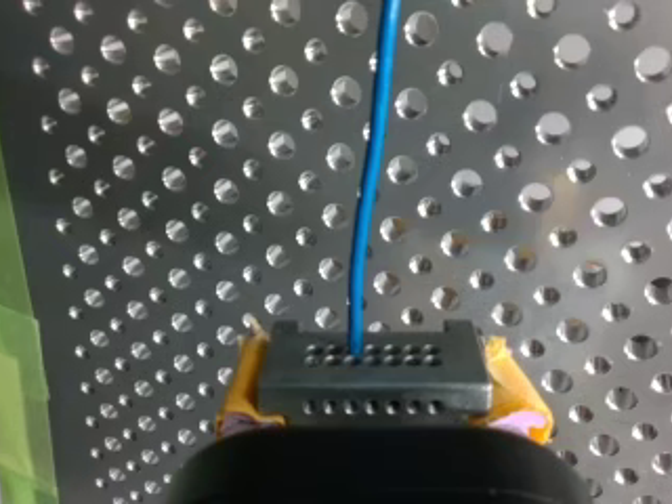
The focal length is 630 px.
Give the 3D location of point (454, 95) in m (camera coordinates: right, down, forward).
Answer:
(0.033, -0.044, 0.177)

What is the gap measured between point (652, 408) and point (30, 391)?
0.881 ft

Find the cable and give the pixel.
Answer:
(372, 190)

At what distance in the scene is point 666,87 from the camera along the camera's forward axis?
0.516 ft

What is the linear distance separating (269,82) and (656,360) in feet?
0.474

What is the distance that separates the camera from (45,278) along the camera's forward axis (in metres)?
0.268

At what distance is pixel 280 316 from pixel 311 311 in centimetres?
1.4

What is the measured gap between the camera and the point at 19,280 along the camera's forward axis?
27.4 cm

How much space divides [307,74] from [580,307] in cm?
10.8

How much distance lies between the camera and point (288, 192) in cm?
20.9

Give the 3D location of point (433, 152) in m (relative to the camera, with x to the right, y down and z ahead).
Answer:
(0.029, -0.029, 0.186)

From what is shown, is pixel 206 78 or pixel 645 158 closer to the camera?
pixel 645 158

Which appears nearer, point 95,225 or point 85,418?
point 95,225

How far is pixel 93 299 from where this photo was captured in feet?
0.869

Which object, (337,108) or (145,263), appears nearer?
(337,108)

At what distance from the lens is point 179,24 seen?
0.198m

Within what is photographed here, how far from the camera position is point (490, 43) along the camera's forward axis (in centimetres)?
16.8

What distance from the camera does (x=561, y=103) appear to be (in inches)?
6.61
